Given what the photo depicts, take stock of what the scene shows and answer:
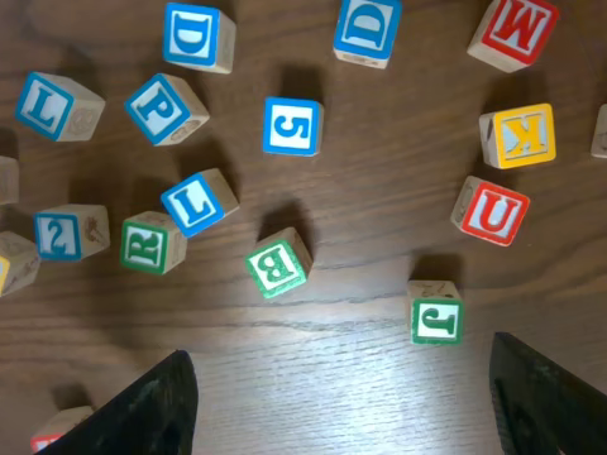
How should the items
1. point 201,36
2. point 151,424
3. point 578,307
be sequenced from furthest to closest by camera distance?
point 578,307, point 201,36, point 151,424

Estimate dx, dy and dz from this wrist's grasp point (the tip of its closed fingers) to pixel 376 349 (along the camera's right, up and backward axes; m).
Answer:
(0.045, -0.051, -0.190)

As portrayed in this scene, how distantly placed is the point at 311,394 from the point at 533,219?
0.640ft

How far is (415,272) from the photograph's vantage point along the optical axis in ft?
0.879

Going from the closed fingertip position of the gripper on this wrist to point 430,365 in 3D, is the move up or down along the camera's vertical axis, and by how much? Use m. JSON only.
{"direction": "down", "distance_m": 0.062}

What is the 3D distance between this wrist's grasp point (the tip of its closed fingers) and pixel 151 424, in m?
0.038

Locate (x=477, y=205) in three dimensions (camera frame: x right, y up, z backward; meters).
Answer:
(0.097, 0.012, -0.223)

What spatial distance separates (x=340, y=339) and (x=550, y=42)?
227 millimetres

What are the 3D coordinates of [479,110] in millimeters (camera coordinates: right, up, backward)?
(106, 70, -240)

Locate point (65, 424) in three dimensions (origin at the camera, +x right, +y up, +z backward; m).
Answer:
(-0.177, -0.146, -0.315)

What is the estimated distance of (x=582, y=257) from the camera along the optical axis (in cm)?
24.9

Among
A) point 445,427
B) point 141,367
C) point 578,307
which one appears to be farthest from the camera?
point 141,367

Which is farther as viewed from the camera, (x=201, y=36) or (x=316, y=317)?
(x=316, y=317)

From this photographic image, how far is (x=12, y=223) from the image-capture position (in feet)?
0.996

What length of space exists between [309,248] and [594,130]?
0.188 m

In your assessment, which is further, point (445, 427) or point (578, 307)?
point (445, 427)

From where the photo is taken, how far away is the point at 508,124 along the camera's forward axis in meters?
0.211

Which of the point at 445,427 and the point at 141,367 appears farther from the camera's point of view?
the point at 141,367

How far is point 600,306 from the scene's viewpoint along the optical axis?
0.834 feet

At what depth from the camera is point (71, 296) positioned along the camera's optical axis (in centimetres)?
31.0

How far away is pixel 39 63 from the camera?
10.78 inches

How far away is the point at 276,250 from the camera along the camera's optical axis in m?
0.246

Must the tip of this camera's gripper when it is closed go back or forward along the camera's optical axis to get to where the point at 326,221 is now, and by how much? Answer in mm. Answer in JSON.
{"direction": "forward", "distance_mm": 174}

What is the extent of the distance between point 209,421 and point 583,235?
0.295 meters

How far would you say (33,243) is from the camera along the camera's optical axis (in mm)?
304

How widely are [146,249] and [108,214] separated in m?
0.054

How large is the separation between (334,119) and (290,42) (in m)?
0.053
